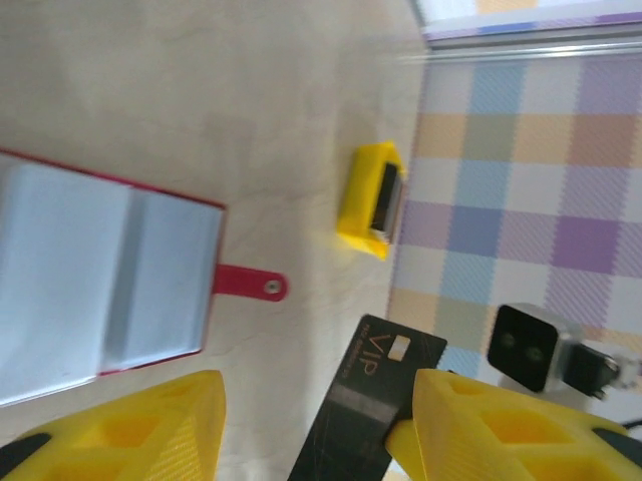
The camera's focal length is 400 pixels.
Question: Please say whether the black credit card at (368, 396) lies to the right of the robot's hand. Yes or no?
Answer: Yes.

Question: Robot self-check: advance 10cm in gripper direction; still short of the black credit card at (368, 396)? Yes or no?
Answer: No.

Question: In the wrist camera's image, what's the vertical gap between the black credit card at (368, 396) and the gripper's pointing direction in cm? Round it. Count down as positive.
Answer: 7

